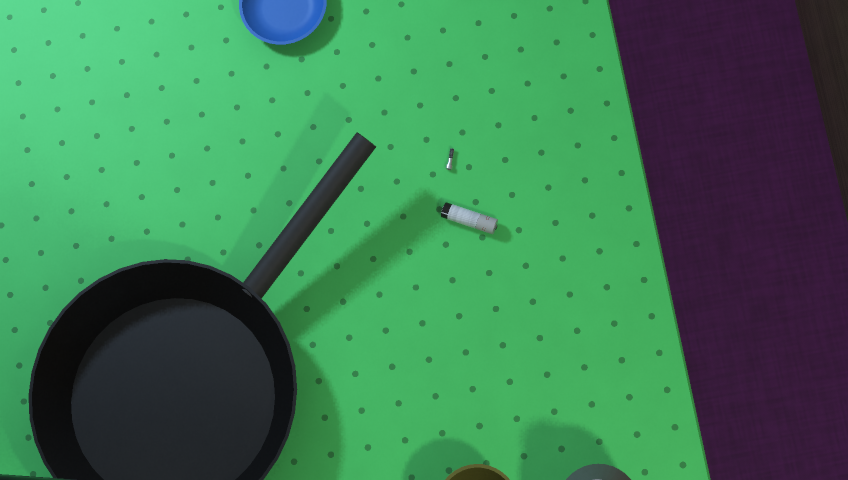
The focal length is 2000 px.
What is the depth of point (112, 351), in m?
1.804
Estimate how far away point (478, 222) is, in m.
1.786
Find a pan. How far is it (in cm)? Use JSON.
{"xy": [176, 365], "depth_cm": 179.5}
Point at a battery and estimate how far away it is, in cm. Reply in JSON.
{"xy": [469, 218], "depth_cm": 178.7}
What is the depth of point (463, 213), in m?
1.789
